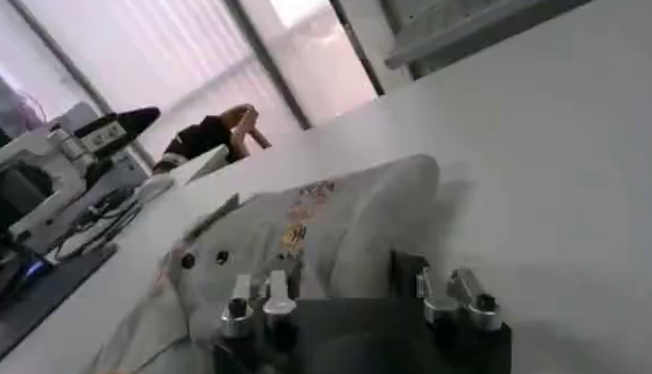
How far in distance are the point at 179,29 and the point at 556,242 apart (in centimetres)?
214.1

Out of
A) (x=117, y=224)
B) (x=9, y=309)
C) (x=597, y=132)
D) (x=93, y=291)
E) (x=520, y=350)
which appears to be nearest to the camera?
(x=520, y=350)

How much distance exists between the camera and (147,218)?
2.512 feet

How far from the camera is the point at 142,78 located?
222.4 cm

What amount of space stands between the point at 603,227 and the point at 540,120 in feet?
0.44

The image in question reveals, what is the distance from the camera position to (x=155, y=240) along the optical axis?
60.8cm

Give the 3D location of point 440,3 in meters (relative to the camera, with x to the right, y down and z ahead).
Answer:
(0.393, -0.629, 1.278)

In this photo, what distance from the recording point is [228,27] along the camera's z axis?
73.29 inches

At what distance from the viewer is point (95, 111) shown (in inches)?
97.28

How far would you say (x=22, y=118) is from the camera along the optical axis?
99.10 inches

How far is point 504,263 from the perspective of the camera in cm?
20.0

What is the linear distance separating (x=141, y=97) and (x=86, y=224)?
148.1cm

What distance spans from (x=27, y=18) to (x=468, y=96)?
272.3 cm

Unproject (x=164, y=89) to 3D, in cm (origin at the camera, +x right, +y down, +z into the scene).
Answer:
(-93.0, -56.4, 221.6)

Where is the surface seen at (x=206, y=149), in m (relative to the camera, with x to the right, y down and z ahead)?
(-0.601, -0.186, 1.924)

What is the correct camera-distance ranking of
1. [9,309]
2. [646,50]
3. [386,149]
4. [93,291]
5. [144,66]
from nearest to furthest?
[646,50] < [386,149] < [93,291] < [9,309] < [144,66]

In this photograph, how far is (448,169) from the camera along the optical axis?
310mm

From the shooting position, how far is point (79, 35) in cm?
218.9

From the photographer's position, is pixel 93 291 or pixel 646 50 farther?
pixel 93 291

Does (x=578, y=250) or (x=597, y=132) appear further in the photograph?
(x=597, y=132)

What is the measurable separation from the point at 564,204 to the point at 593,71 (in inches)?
6.85

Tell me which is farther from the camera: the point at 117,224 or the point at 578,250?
the point at 117,224

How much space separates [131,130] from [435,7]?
1306mm
